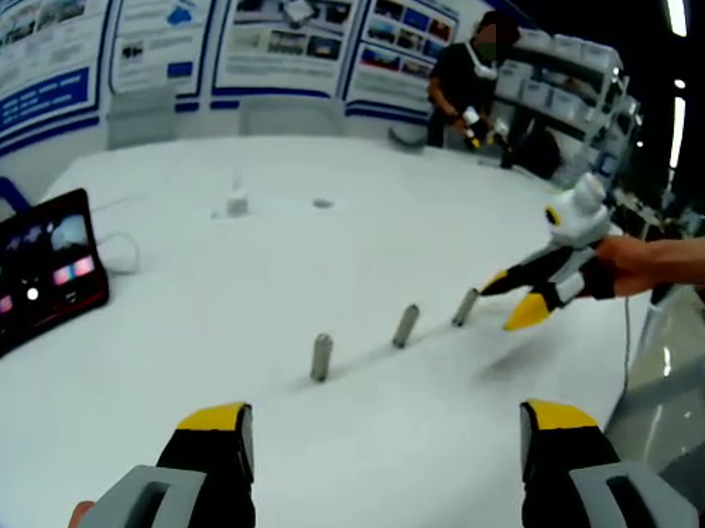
what's the real distance the spot at pixel 262,72 to the spot at pixel 267,216
Report lengths in inches. Format: JSON
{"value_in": 69.7}

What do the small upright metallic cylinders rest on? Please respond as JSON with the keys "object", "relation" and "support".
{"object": "small metallic cylinders", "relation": "on", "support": "white table"}

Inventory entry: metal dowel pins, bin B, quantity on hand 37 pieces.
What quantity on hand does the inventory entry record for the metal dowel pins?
37 pieces

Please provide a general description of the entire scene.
A large white table holds a row of three small metallic cylinders, with a dark-framed screen at the left and a hand-held gripper with yellow and black fingers reaching in from the right. Two further yellow-tipped gripper fingers appear at the bottom edge of the view. In the background, a person in dark clothing stands near shelving, and printed posters line the wall.

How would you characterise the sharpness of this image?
The image is rather soft and slightly blurred, with little fine detail.

